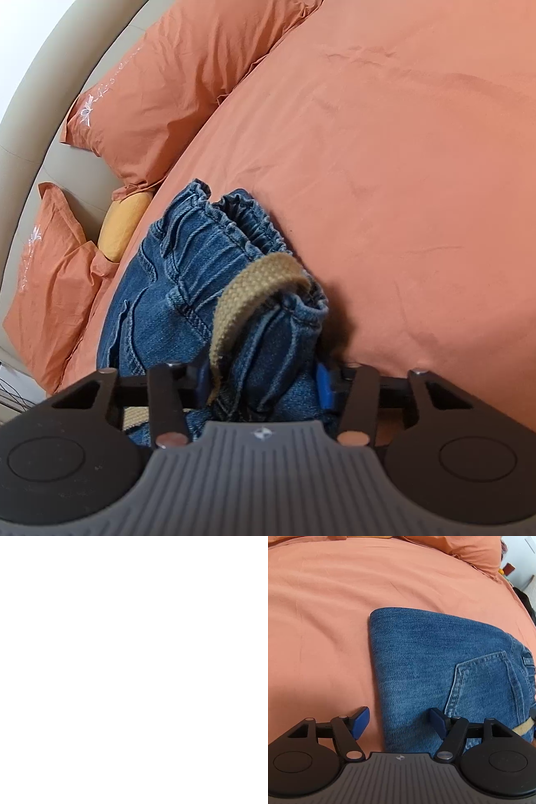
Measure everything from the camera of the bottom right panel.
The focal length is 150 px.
From this vantage point, how far off is the blue denim pants seen at 432,668? Tell me briefly.

I'd say 15.5 cm.

From this vantage point, how far off is point 399,626? Tell me briefly.

I'd say 16.1 cm.

From this vantage point, how far off is point 454,633? Tell me briefly.

I'd say 17.3 cm.

From this vantage point, how far off is point 518,696? Tell me briefly.

I'd say 17.0 cm.

From this vantage point, how far off is point 275,735? Tell me briefly.

I'd say 9.8 cm.

From this vantage point, how far off is point 427,568? Tell me briefly.

I'd say 31.6 cm.

the depth at point 520,695? Tell me briefly.

Roughly 17.0 cm.

I'm checking: point 297,573 further than 7.6 cm from the camera? (yes/no)

Yes.

